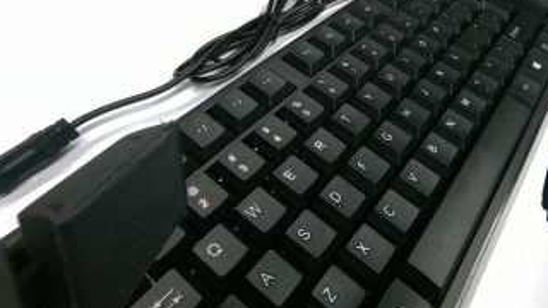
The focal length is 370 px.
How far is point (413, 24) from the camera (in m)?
0.221
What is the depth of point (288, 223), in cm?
13.4
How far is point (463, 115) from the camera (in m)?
0.181
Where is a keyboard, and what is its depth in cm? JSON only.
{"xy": [357, 149], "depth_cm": 16.2}
